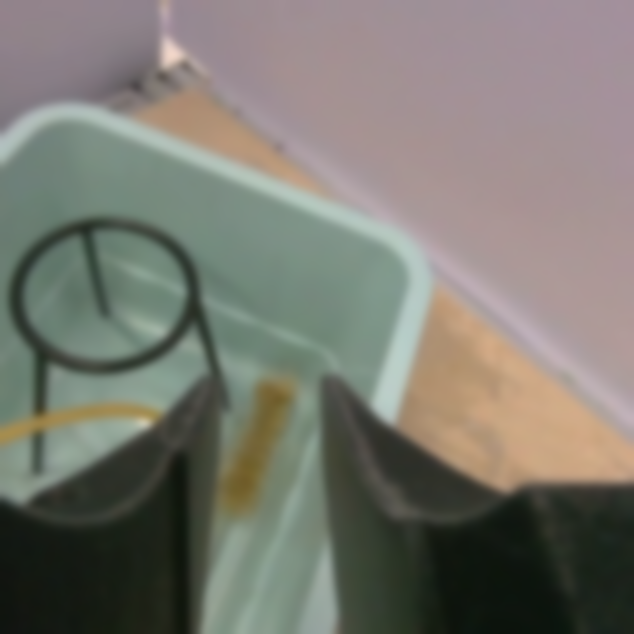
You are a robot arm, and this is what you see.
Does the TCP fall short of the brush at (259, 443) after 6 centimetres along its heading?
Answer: yes
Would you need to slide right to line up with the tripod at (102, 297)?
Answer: no
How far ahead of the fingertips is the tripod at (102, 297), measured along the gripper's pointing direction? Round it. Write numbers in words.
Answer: fifteen centimetres
